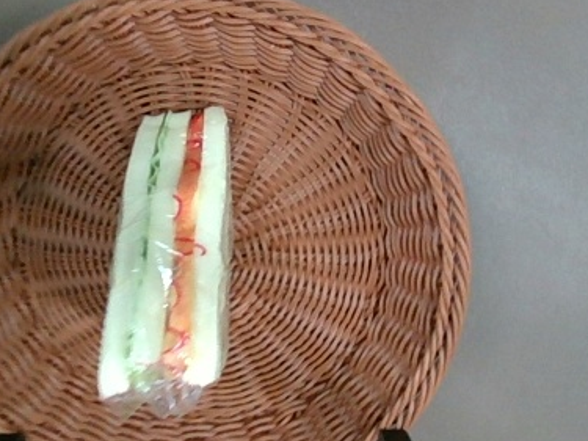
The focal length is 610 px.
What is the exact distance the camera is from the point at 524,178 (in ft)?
1.199

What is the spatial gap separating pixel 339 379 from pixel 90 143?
7.94 inches

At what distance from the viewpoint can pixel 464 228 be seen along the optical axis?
0.311 meters

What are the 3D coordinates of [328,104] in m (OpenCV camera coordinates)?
(0.019, -0.064, 0.335)

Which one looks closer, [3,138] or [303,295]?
[3,138]

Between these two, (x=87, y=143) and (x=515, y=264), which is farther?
(x=515, y=264)

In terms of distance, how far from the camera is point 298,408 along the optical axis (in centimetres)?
37.4

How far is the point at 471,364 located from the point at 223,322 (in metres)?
0.188

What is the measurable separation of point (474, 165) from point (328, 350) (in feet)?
0.463

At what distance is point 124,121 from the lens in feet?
1.114

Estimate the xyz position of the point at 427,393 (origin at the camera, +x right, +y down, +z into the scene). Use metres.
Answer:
(0.072, 0.093, 0.330)

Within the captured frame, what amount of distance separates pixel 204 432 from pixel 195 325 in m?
0.146

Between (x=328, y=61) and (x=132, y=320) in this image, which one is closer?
(x=132, y=320)

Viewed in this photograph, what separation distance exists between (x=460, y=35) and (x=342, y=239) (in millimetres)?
136

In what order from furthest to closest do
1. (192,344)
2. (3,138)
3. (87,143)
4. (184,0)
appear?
1. (87,143)
2. (3,138)
3. (184,0)
4. (192,344)

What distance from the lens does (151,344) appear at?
0.252 metres

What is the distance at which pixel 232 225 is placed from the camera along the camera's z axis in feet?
1.092

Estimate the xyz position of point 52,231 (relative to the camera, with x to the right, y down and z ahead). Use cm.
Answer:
(-14.1, 0.6, 35.3)

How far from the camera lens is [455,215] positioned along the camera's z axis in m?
0.311

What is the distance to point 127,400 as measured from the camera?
250mm

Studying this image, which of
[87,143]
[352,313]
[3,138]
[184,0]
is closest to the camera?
[184,0]

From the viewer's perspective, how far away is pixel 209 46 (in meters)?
0.320

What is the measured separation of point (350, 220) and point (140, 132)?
0.417 feet
